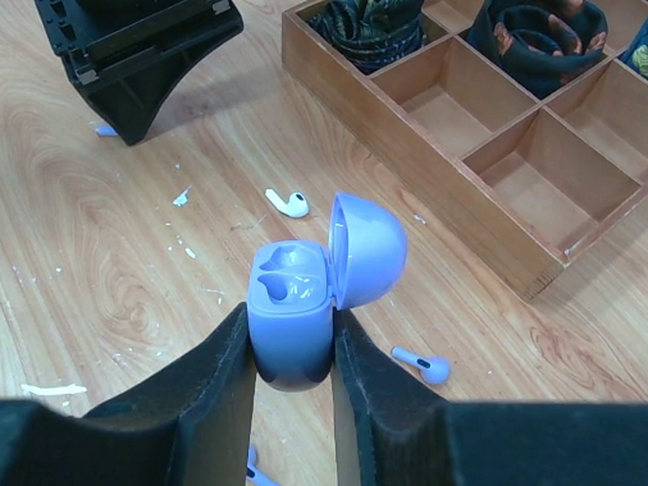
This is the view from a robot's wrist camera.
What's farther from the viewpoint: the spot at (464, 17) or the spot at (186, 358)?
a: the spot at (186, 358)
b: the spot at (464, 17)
b

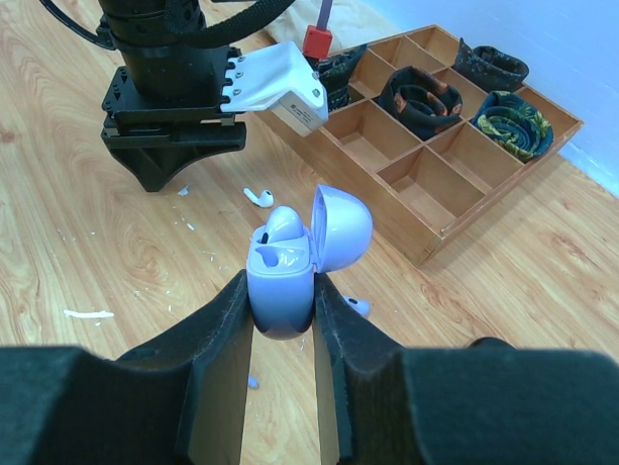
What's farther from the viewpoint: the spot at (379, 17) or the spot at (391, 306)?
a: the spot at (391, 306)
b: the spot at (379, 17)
b

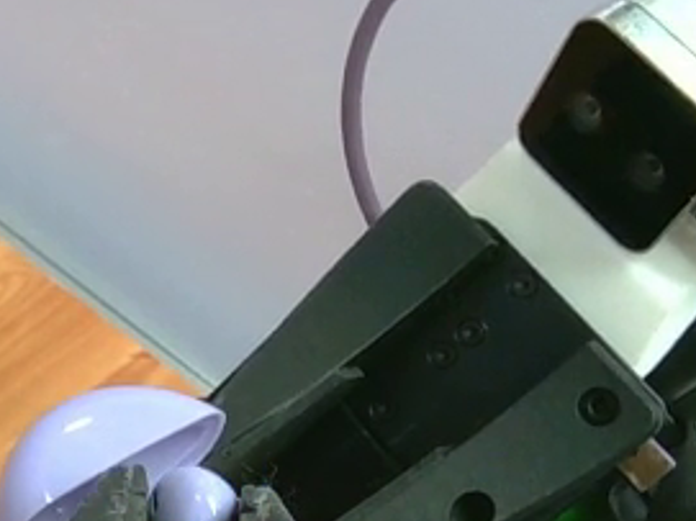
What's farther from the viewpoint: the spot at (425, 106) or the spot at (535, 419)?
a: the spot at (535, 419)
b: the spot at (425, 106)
b

